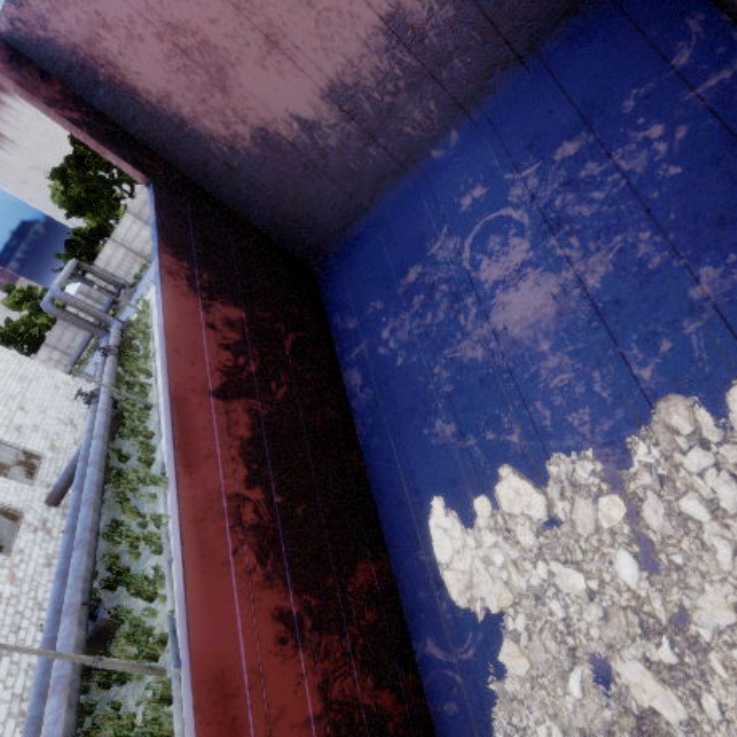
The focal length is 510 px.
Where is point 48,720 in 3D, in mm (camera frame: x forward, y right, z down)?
(9952, -5990, 6570)

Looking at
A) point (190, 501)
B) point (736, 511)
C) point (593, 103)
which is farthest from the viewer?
point (593, 103)

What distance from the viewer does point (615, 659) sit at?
7.49 ft

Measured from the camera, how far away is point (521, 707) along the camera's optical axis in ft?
8.33

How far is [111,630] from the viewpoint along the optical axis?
1271 cm

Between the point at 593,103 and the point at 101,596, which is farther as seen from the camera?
the point at 101,596

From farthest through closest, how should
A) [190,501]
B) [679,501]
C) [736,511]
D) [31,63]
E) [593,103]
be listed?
[31,63] → [593,103] → [190,501] → [679,501] → [736,511]

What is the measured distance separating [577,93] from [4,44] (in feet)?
11.5

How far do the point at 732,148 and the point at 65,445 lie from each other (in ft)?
97.7

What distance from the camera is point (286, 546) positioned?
280 centimetres

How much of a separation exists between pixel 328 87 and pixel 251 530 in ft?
8.97

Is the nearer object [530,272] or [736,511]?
[736,511]

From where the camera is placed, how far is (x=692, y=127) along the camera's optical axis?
240 cm

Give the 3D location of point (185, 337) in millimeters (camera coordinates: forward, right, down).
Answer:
(3017, -1073, -184)

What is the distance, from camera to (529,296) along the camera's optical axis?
9.43 ft

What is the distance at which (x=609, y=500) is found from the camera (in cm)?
236

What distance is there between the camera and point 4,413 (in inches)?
1006

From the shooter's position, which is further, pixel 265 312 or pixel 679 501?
pixel 265 312

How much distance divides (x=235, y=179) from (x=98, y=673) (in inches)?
486

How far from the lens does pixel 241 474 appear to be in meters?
2.83

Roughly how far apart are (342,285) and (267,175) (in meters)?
0.98

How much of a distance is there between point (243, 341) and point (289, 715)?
203 centimetres

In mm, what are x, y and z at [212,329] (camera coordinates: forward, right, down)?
(3195, -968, -245)
